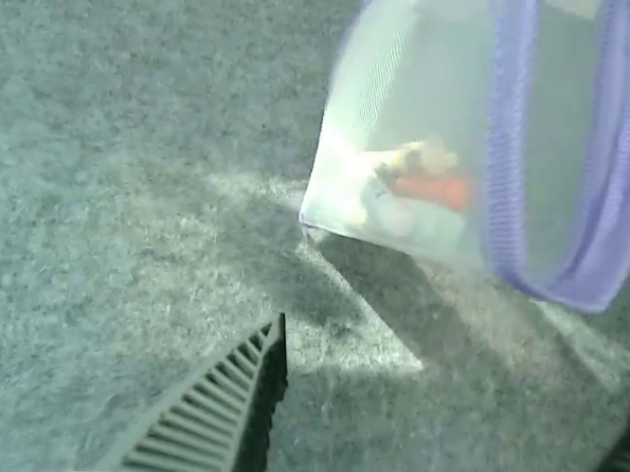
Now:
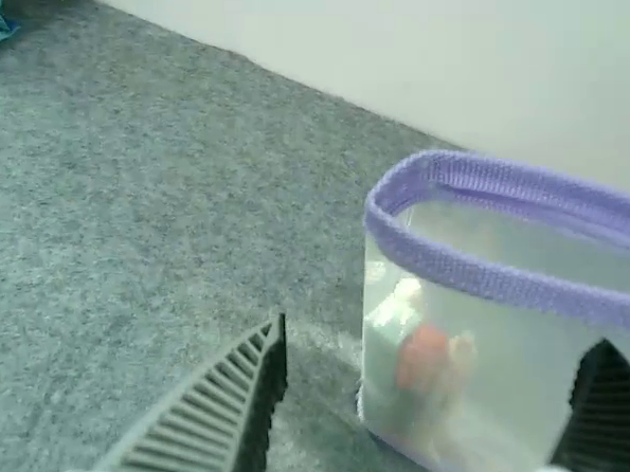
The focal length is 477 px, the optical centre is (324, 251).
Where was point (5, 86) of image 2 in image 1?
out of view
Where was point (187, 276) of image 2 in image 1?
[107, 147]
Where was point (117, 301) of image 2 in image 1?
[40, 181]
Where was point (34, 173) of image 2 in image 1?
out of view
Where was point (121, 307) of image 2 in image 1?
[46, 187]
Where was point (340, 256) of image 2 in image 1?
[261, 102]
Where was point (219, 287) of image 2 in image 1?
[142, 152]
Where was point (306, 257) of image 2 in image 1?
[226, 108]
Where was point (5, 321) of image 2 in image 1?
out of view
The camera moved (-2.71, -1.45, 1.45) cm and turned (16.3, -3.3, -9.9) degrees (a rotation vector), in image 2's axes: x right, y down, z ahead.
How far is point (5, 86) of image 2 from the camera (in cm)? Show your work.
In image 1: out of view, so can't triangulate
Estimated depth ≈ 34.7 cm
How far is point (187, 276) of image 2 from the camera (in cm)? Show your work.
In image 1: (107, 147)
Lens distortion: small
Without the rotation = (107, 147) rotated by (-16.3, 3.3, 9.9) degrees = (154, 253)
Shift in x = 154 - 187 = -33 px
Pixels from centre = 154 - 324 = -170 px
Depth = (focal length × move right - pixels from centre × move ahead) / shift = (477 × (-2.71) - (-170) × 1.45) / (-33) = (-1292.67 - (-246.5)) / (-33) = -1046.17 / (-33) = 31.7 cm
